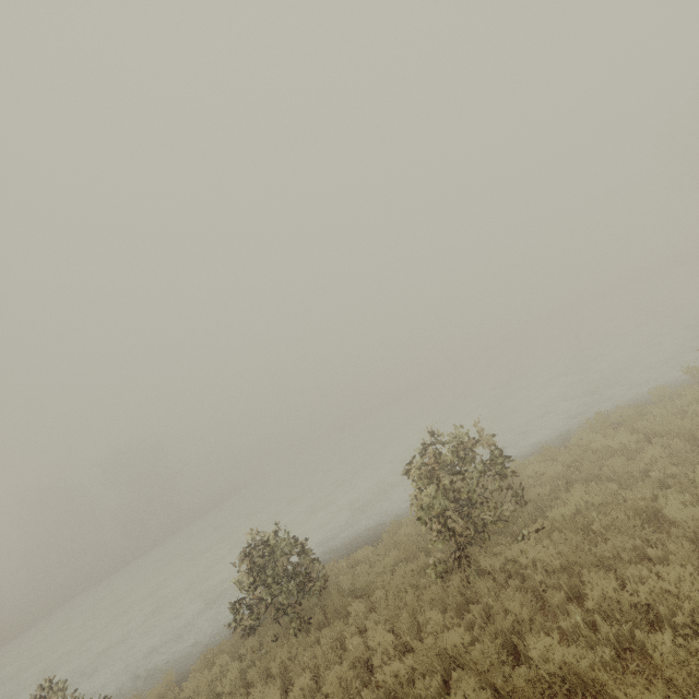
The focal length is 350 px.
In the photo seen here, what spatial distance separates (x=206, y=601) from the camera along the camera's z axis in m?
15.1

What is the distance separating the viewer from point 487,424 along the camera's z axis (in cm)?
1970

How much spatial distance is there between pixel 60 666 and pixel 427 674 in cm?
2136

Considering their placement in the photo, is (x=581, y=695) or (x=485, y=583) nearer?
(x=581, y=695)

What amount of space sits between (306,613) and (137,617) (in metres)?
15.3

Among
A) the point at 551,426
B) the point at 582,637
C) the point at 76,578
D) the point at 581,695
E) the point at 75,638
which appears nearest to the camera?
the point at 581,695

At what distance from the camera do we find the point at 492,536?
8.15m

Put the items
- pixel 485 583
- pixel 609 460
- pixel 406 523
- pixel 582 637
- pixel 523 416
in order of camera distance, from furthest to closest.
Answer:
pixel 523 416 > pixel 406 523 > pixel 609 460 > pixel 485 583 > pixel 582 637

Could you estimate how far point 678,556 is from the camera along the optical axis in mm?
5219

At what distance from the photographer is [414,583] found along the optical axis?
25.2 ft

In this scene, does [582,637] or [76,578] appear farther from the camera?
[76,578]

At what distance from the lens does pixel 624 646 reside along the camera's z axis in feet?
15.5

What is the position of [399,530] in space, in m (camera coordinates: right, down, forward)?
(1.52, 5.54, 10.70)

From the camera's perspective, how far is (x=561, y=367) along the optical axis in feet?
81.4

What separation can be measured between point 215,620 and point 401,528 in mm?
7822

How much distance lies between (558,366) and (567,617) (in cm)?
2410

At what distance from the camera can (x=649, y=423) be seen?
9.19 metres

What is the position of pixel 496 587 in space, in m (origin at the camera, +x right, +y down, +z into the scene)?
(2.83, 4.57, 6.73)

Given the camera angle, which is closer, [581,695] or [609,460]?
[581,695]

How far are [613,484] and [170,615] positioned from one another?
60.5ft

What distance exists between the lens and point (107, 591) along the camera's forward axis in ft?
96.2

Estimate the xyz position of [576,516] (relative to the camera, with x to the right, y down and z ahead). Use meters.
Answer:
(5.06, 3.72, 7.80)
